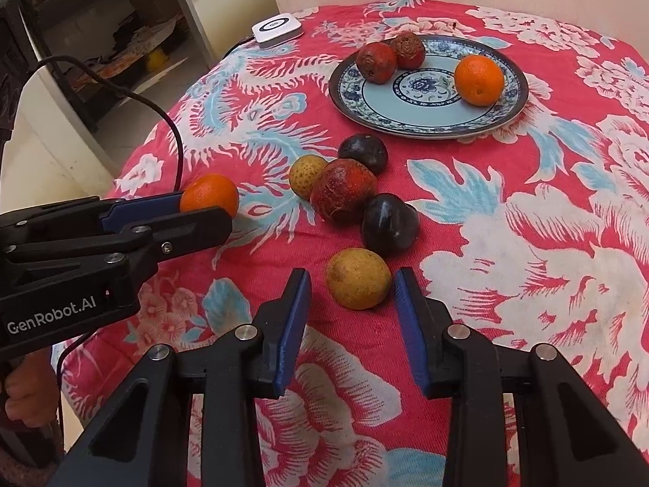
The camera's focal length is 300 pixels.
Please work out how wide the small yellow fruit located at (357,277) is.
~2.5 cm

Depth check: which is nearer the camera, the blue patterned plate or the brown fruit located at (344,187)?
the brown fruit

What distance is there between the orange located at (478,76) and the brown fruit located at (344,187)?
~11.5 cm

